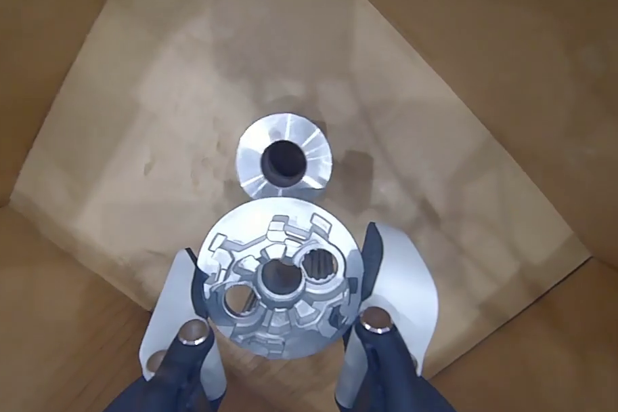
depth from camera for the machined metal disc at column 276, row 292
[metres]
Roughly 0.109 metres
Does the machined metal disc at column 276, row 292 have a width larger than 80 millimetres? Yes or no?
No
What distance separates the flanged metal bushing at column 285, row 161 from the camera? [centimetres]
Roughly 13.9 centimetres
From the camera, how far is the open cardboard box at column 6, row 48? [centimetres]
Roughly 12.8 centimetres
